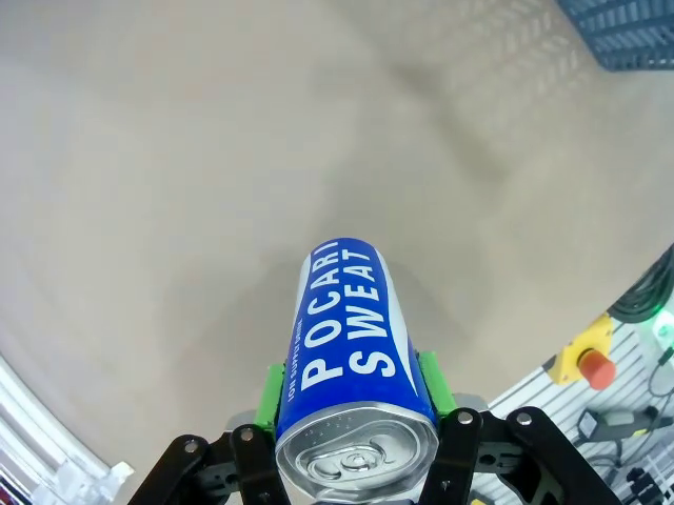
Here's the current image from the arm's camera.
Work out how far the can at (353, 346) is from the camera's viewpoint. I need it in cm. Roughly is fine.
Depth: 11 centimetres.
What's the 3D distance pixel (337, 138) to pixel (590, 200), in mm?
approx 192 millimetres
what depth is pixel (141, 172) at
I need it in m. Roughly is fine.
It's roughly 0.24 metres from the lens.
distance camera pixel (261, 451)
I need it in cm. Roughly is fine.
9 centimetres or so.
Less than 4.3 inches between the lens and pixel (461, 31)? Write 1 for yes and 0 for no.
0
